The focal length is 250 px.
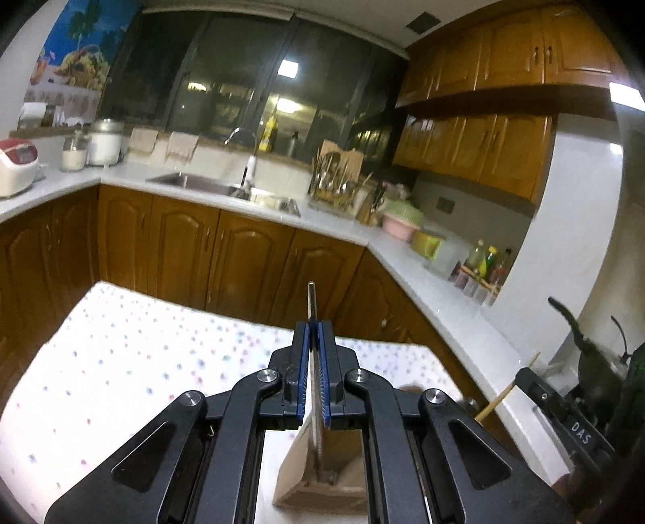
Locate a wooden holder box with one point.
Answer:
(294, 479)

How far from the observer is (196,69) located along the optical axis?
1239 millimetres

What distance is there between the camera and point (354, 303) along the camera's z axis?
1.175 meters

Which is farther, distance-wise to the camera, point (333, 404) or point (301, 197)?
point (301, 197)

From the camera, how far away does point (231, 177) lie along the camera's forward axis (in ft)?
4.756

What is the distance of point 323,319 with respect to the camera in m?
1.338

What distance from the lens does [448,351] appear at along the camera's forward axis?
1.796ft

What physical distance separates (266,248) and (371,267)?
0.483 m

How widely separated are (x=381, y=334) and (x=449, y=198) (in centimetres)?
105.4

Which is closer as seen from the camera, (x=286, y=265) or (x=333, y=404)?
(x=333, y=404)

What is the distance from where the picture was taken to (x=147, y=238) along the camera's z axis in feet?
3.346

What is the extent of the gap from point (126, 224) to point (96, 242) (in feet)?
0.863

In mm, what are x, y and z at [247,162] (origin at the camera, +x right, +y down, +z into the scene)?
(-371, -601, 1336)

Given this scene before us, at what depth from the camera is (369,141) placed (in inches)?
64.52

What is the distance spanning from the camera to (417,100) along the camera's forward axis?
118.5 centimetres

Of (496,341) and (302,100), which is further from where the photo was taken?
(302,100)

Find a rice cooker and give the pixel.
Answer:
[16, 165]

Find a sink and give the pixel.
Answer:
(193, 181)

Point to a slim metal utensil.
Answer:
(312, 300)

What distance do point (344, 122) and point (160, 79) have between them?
145.3 cm

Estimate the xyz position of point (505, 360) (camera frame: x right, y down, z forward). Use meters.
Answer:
(0.535, 0.262, 0.491)
